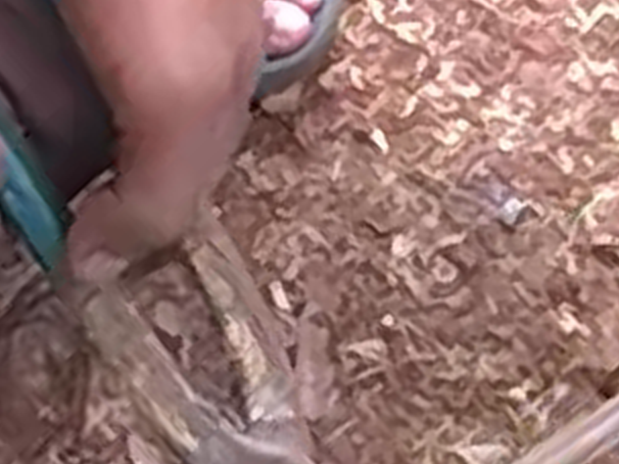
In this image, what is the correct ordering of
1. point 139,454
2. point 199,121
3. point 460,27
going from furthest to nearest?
1. point 460,27
2. point 139,454
3. point 199,121

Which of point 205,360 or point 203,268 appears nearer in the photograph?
point 203,268

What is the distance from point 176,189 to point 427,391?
0.407 m

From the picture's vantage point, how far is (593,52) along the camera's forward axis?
75.1 centimetres

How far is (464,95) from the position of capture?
29.12 inches

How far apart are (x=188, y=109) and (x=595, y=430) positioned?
6.19 inches

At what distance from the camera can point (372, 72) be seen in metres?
0.741

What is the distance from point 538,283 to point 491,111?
9.0 cm

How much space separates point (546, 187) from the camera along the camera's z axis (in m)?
0.727

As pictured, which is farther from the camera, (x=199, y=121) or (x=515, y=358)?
(x=515, y=358)

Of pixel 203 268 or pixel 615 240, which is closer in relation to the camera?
pixel 203 268

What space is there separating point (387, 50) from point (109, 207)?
44.4cm

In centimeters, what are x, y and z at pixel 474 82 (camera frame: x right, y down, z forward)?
(8.3, -7.6, 74.2)

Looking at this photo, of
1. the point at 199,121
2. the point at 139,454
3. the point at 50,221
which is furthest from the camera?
the point at 139,454

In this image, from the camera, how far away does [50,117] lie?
1.136ft

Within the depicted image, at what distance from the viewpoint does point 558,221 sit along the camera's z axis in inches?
28.47

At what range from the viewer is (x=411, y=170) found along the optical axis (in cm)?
72.7

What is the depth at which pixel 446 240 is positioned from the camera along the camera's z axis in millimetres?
719

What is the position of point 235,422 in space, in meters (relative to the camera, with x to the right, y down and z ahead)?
(-0.019, 0.048, 0.365)

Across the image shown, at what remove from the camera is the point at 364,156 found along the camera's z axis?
727 millimetres

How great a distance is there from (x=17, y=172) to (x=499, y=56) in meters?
0.451

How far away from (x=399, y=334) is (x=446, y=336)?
0.022 metres

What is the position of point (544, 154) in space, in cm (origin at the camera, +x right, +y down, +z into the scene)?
(11.6, -3.9, 73.2)
